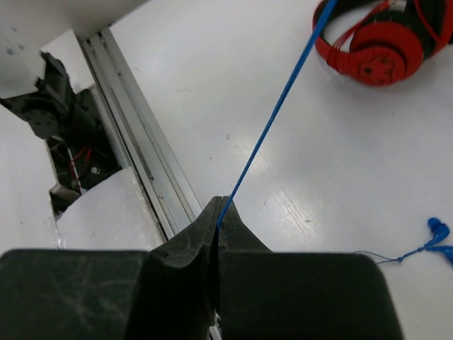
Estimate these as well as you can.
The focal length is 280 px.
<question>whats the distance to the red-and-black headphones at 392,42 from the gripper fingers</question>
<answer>29.5cm</answer>
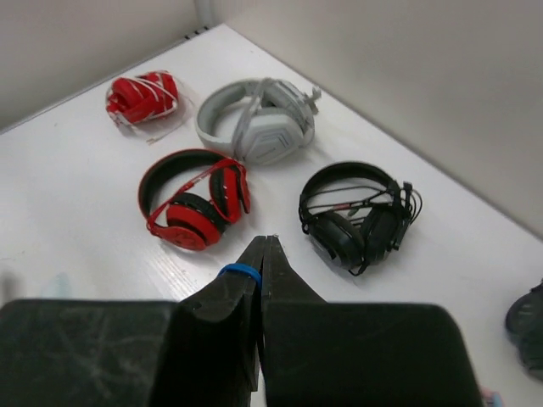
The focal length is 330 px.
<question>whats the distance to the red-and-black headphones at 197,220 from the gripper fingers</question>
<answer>31.8cm</answer>
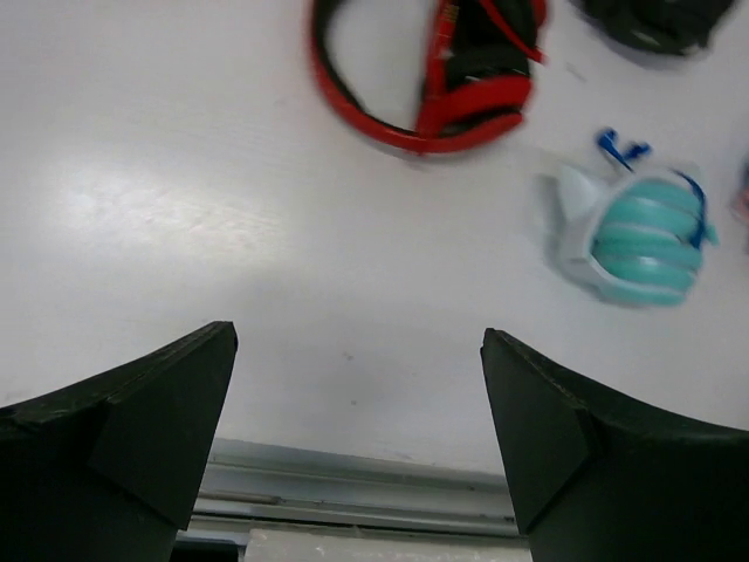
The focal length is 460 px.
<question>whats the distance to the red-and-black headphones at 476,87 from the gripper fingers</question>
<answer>24.4cm</answer>
